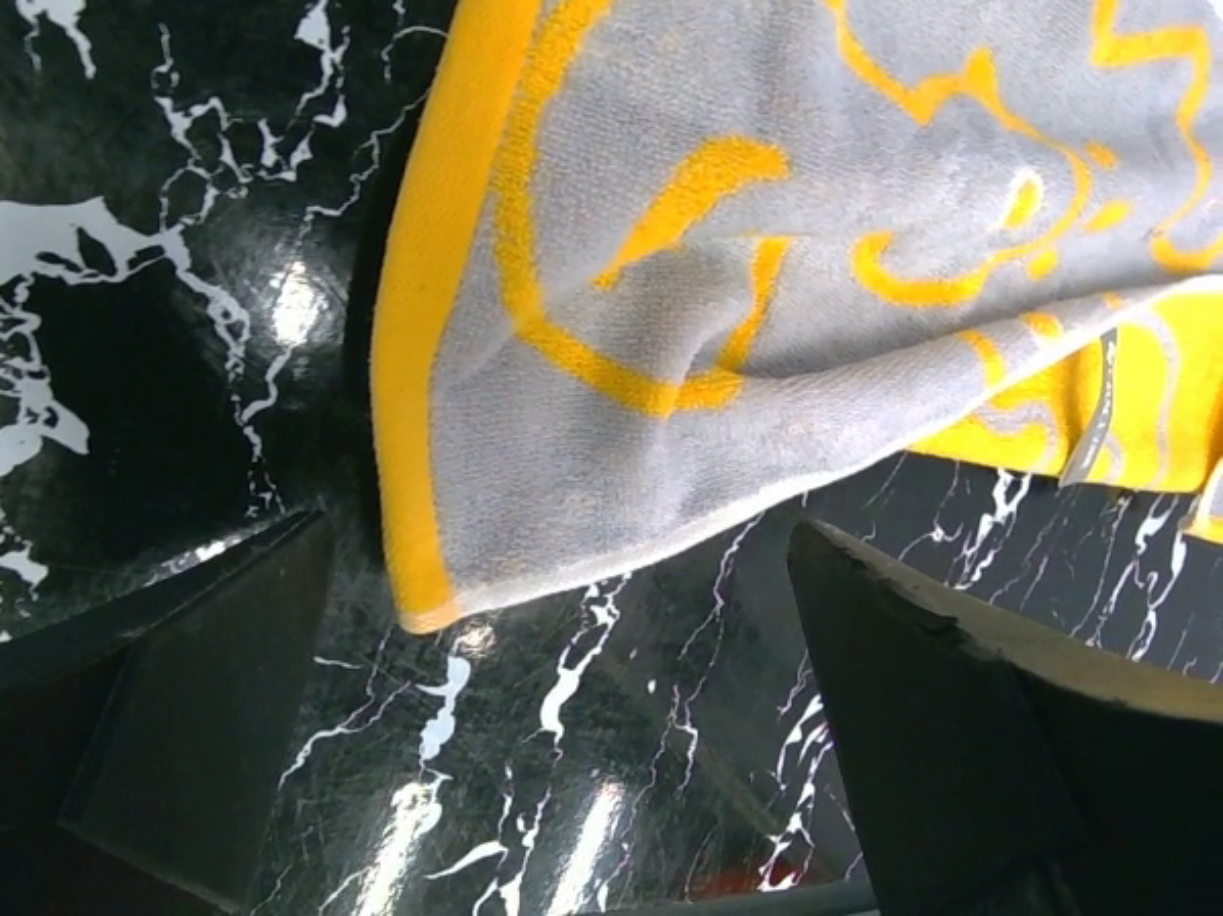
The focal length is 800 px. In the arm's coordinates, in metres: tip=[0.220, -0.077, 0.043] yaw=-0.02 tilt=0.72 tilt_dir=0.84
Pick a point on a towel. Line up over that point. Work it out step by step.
Towel: pixel (769, 211)
Going straight down, the gripper lands at: (505, 490)
Gap right in the picture ≈ 0.068 m
Gap up in the picture ≈ 0.055 m
Picture right, in the arm's axes = (cos(yaw), sin(yaw)) = (cos(-0.02), sin(-0.02)) = (1.000, -0.020)
Picture up, in the arm's axes = (-sin(yaw), cos(yaw)) = (0.020, 1.000)
Move = gap right × picture right + gap up × picture up = 0.068 × (1.000, -0.020) + 0.055 × (0.020, 1.000) = (0.069, 0.054) m
Target = tip + move = (0.220, -0.077) + (0.069, 0.054) = (0.289, -0.023) m
Length of the move = √(0.069² + 0.054²) = 0.088 m
Lined up to begin with (within 0.02 m)? 0.088 ≥ 0.02, so no
